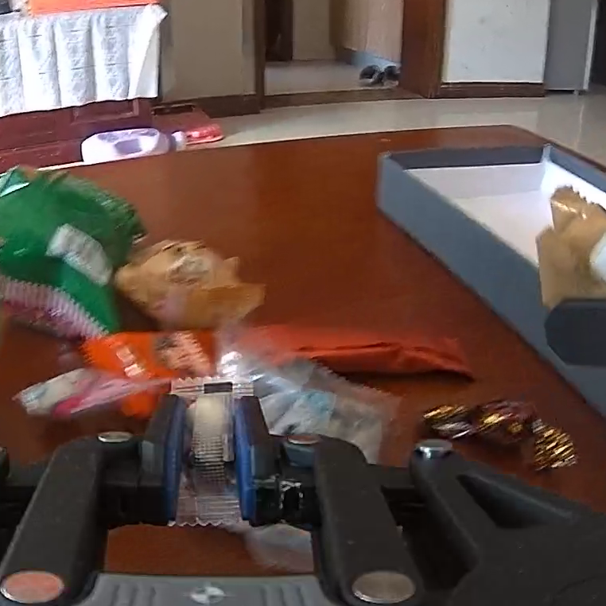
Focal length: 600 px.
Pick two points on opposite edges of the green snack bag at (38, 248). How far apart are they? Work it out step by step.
True size ≈ 8.0 cm
Opposite edges: (8, 310), (75, 177)
Size in the image = sqrt((75 - 8)^2 + (310 - 177)^2) = 149 px
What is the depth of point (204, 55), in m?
2.339
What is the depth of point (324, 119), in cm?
245.3
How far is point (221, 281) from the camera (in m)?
0.279
